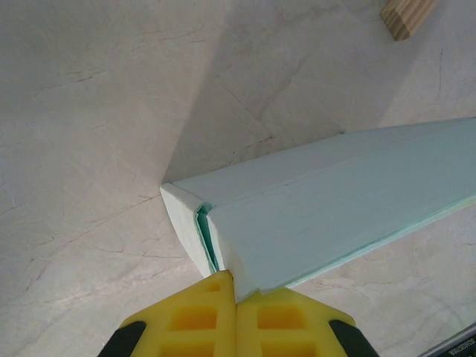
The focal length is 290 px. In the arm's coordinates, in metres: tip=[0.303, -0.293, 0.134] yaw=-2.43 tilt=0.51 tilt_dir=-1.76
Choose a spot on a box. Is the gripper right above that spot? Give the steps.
Box: pixel (335, 201)
Where the gripper would land: (171, 214)
Offset right in the picture ≈ 0.036 m
Offset up in the picture ≈ 0.026 m
Picture right, in the arm's axes = (cos(yaw), sin(yaw)) = (cos(-2.43), sin(-2.43)) = (-0.757, -0.653)
Picture up, in the arm's axes = (-sin(yaw), cos(yaw)) = (0.653, -0.757)
Move = offset right · picture right + offset up · picture up = 0.036 · (-0.757, -0.653) + 0.026 · (0.653, -0.757) = (-0.010, -0.043) m
Target = tip + move = (0.303, -0.293) + (-0.010, -0.043) = (0.293, -0.336) m
Distance to move = √((-0.010)² + (-0.043)²) = 0.044 m
Lined up (within 0.02 m)? 0.044 ≥ 0.02, so no
